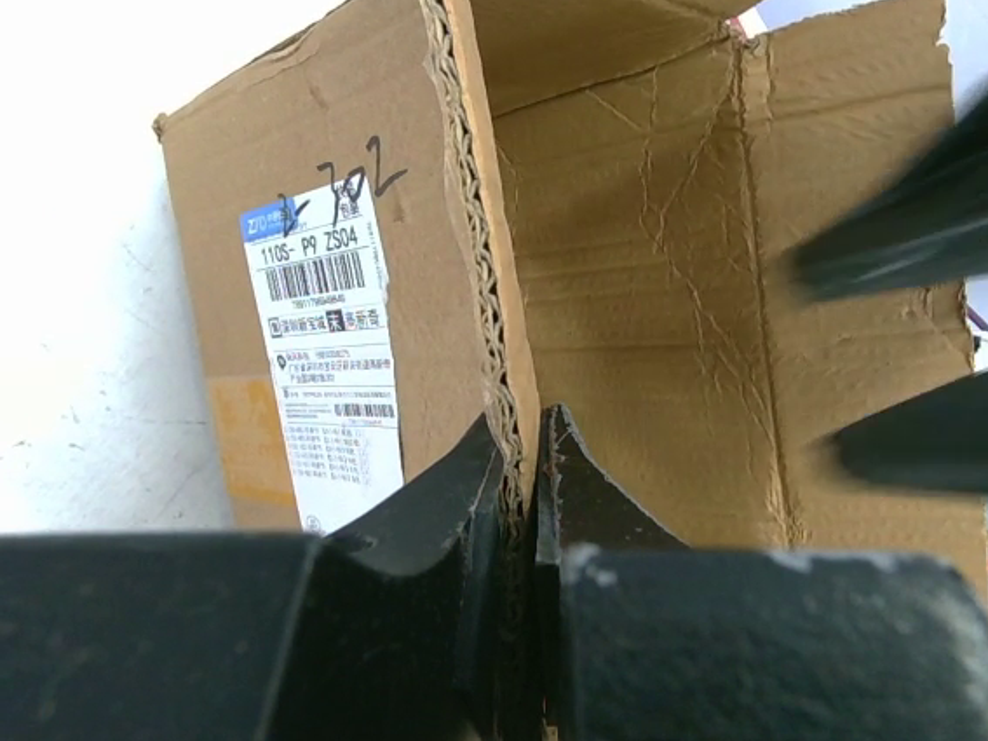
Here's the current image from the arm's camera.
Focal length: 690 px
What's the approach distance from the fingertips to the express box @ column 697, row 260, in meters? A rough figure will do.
0.12 meters
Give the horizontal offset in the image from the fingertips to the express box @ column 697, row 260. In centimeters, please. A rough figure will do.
right 6 centimeters
